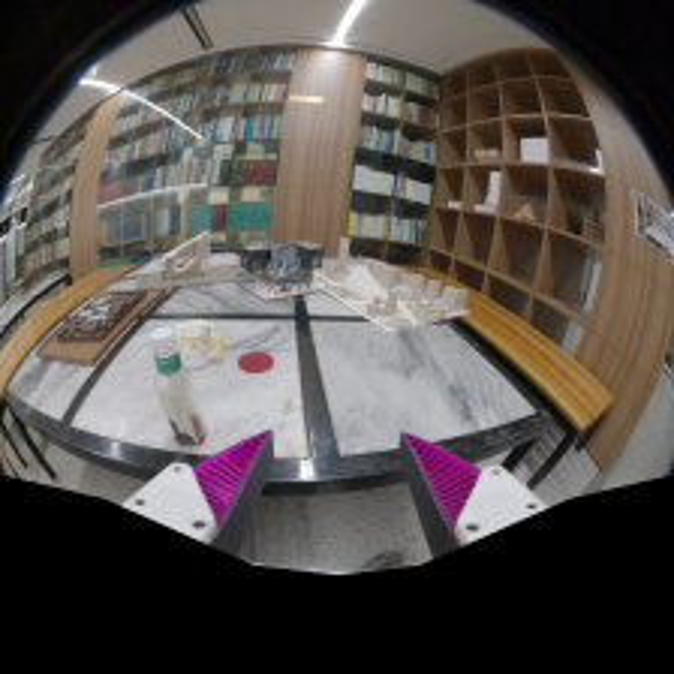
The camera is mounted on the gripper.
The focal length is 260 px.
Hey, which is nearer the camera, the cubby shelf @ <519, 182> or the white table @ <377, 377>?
white table
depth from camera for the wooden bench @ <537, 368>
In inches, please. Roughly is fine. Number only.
35
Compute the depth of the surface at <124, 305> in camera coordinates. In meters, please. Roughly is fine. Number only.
0.73
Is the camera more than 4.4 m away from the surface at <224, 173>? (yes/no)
No.
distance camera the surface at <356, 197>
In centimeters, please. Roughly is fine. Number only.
262
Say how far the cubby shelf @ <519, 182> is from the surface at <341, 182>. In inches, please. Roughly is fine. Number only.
66
